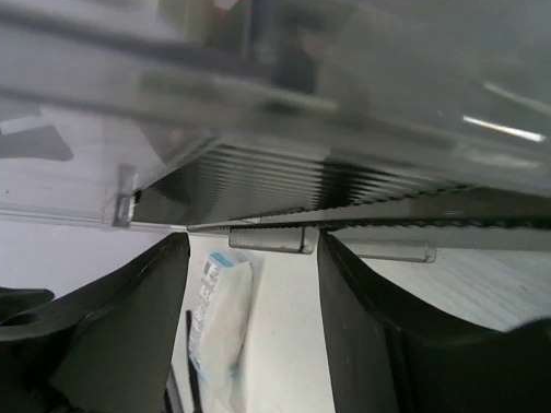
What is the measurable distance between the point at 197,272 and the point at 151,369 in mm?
549

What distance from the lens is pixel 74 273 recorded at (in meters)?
0.843

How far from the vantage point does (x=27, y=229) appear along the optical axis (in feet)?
2.606

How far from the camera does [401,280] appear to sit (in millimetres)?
241

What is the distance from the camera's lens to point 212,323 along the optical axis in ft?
1.376

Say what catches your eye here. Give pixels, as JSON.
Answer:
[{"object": "small drawer handle", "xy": [271, 239]}]

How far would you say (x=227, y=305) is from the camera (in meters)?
0.421

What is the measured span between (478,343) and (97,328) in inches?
2.26

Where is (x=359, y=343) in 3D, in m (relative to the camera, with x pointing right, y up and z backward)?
(0.016, -0.026, -0.082)

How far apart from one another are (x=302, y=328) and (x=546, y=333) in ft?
1.039

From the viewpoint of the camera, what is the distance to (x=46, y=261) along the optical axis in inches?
32.19

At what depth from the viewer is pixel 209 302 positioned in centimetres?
42.7

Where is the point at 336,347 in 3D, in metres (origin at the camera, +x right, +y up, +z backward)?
(0.015, -0.035, -0.108)

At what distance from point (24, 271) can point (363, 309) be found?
88.1 centimetres

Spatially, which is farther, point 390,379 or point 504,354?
point 390,379

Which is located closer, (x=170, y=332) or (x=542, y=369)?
(x=542, y=369)

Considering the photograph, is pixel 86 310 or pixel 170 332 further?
pixel 170 332

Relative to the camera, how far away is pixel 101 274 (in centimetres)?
86.3
